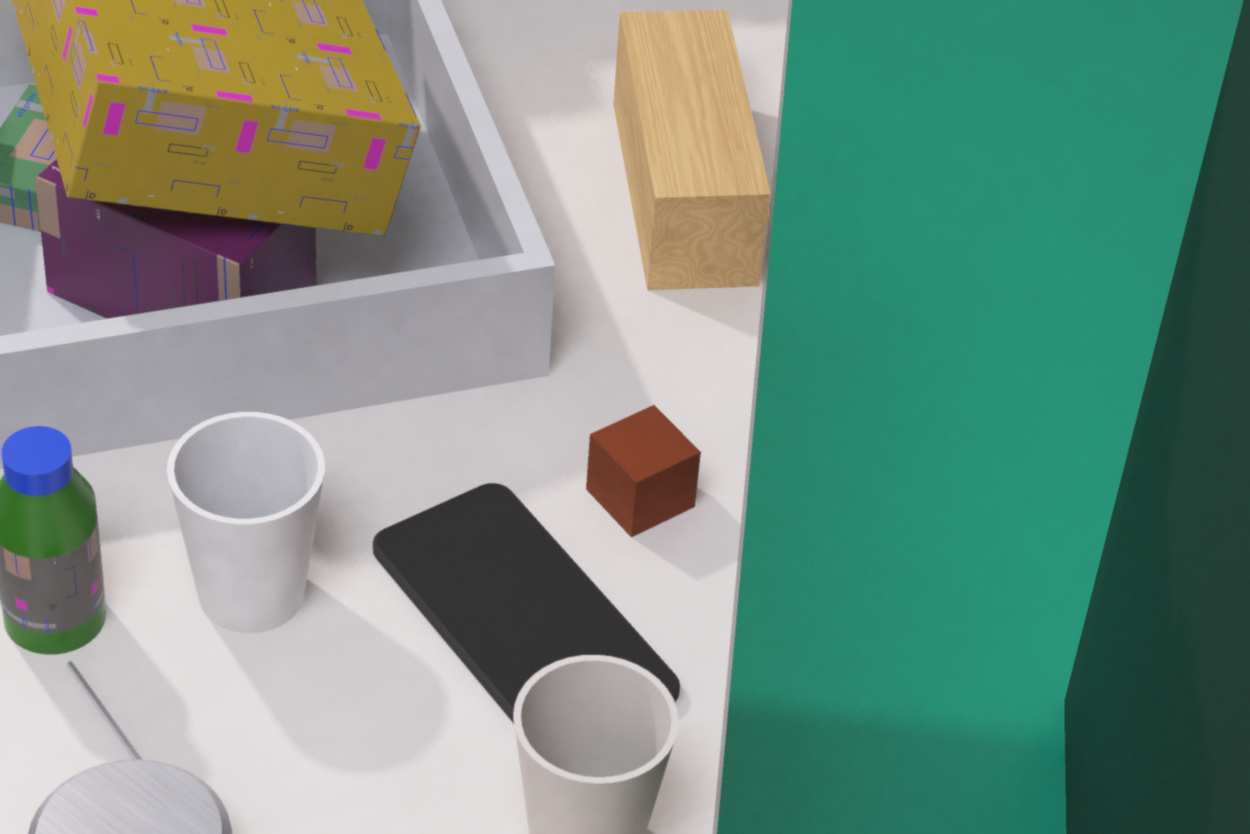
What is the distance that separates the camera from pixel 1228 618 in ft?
5.37

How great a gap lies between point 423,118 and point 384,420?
23.1cm

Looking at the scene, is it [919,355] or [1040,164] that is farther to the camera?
[1040,164]

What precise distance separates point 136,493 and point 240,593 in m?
0.11

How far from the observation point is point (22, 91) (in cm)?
163.0

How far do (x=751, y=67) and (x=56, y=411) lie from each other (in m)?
0.48

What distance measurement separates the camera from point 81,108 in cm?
137.6

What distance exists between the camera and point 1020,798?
2205 mm

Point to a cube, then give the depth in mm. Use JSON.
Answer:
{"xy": [643, 471], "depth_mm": 1402}

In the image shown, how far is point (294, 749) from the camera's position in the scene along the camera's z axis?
1319 millimetres

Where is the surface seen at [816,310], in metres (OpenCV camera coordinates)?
(0.167, -0.093, 2.574)

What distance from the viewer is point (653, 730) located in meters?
1.26

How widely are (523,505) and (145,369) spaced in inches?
7.53

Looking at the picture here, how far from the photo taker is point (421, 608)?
4.516ft

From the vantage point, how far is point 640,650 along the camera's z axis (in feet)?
4.47

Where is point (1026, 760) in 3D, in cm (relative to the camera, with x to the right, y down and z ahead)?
(30.2, 25.8, 223.1)

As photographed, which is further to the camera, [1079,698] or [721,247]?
[1079,698]
